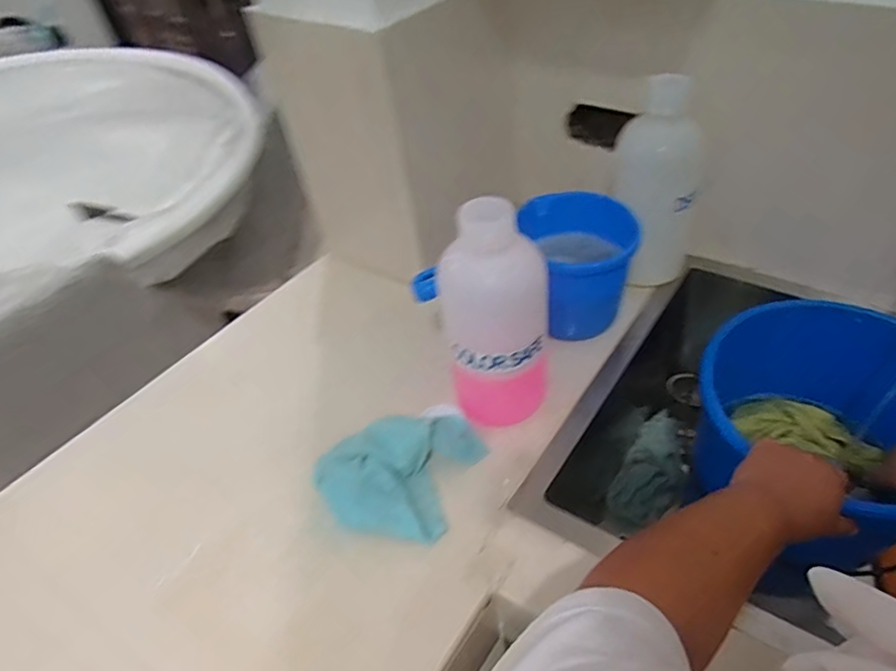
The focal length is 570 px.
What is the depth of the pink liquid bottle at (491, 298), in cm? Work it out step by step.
Opposite edges: (491, 196), (491, 428)
True span ≈ 21.3 cm
Span in the image = 428 - 196 = 232 px
Distance = focal length · true span / span in the image = 570 · 21.3 / 232 = 52.3 cm
